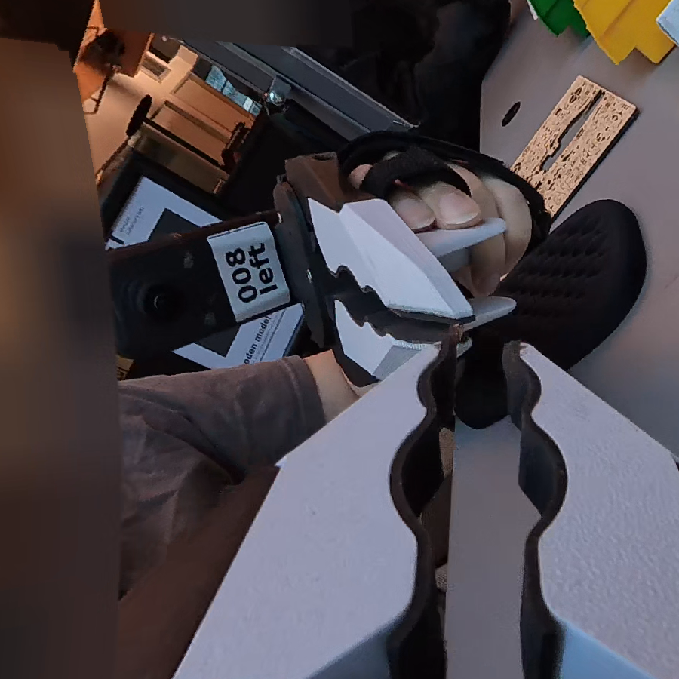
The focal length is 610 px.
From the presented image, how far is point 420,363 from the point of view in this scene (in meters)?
0.123

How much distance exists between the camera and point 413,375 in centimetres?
11.8

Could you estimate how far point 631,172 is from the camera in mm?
416

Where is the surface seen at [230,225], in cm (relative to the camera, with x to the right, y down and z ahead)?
(-4.4, -4.8, 29.6)

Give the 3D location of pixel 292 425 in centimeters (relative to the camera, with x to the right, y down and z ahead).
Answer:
(-3.1, 6.8, 48.3)

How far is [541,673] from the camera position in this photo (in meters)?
0.069

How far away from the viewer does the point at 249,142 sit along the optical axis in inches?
54.36

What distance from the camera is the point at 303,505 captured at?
0.293 ft

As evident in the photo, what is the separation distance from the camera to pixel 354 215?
0.200 metres

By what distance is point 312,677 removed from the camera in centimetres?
6.4

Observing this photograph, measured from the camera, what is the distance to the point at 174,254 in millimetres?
280
